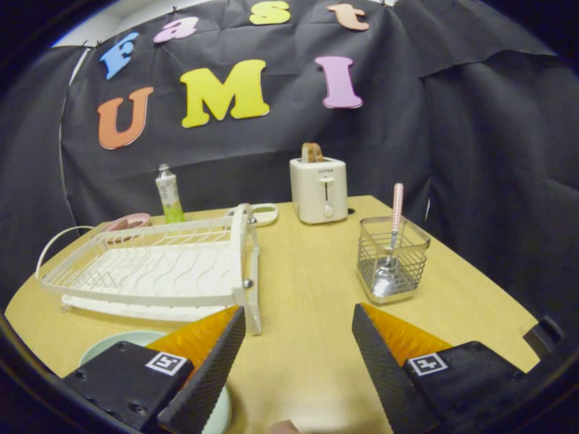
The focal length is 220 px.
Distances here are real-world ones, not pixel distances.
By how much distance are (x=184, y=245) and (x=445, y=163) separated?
955mm

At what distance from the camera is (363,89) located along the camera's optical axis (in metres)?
0.743

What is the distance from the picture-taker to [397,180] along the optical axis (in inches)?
34.18

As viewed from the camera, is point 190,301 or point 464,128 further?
point 464,128

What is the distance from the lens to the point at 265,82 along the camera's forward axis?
2.368 ft

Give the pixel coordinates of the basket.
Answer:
(393, 259)

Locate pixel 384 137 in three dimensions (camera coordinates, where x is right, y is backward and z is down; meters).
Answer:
(0.392, -0.815, -0.385)

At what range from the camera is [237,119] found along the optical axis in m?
0.762

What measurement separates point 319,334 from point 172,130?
91.5 centimetres

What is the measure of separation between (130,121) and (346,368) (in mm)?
1132

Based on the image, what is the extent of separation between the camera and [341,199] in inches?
21.78

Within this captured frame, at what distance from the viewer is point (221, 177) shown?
0.827m

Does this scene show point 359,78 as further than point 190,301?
Yes

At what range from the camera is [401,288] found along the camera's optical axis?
262 mm

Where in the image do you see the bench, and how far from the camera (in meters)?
[303, 293], 0.316 meters

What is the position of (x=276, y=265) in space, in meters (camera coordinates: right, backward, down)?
(-0.025, -0.412, 0.106)

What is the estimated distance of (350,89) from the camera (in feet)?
2.440

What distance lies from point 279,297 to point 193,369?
254 millimetres

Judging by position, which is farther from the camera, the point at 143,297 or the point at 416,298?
the point at 416,298
